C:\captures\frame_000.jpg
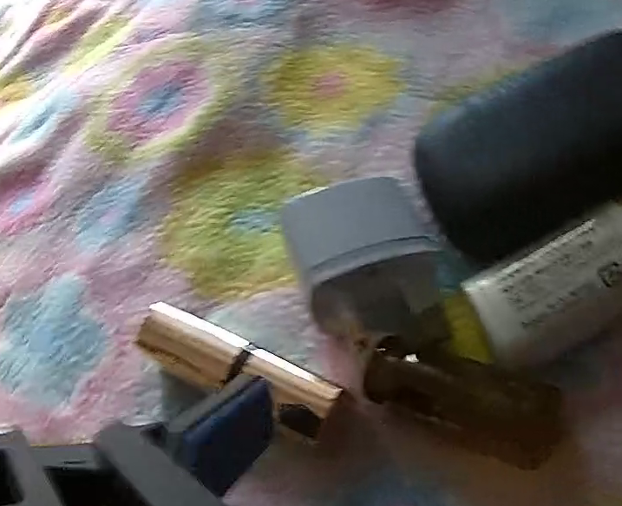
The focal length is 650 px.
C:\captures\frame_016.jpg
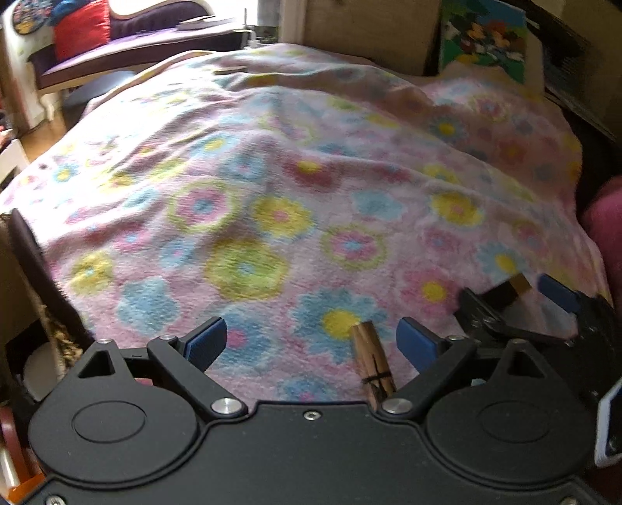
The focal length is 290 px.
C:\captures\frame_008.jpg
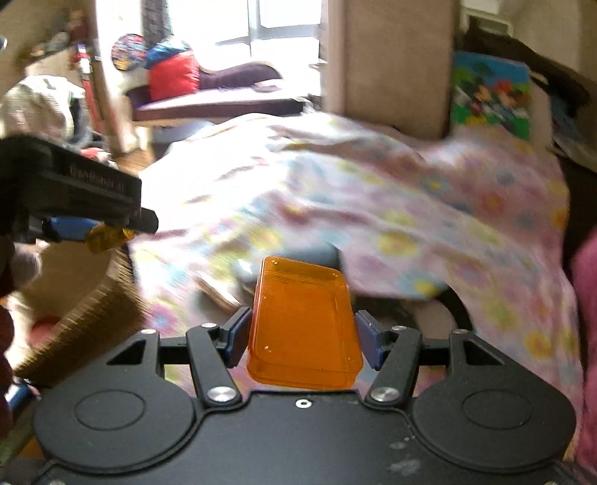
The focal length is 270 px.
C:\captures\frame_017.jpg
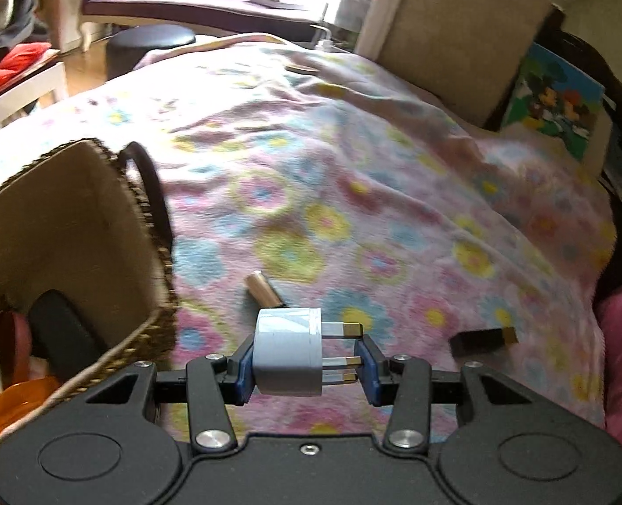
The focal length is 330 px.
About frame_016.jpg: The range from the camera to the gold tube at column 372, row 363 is eighteen centimetres.
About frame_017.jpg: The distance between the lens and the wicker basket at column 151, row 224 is eighteen centimetres.
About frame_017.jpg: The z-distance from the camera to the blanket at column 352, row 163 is forty-three centimetres.
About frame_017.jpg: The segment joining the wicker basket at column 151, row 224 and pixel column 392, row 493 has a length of nineteen centimetres.
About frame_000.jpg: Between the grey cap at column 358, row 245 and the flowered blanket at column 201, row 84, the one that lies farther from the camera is the flowered blanket.
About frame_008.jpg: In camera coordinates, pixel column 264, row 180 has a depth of fifty-two centimetres.
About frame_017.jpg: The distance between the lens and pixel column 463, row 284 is thirty-four centimetres.
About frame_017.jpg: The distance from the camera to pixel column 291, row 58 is sixty-eight centimetres.
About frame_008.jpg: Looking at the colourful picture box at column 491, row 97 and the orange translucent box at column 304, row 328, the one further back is the colourful picture box.
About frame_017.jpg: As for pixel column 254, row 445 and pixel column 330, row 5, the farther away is pixel column 330, row 5.
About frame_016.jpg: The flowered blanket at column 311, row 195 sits twenty-nine centimetres from the camera.
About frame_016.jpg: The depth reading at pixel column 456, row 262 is twenty-five centimetres.
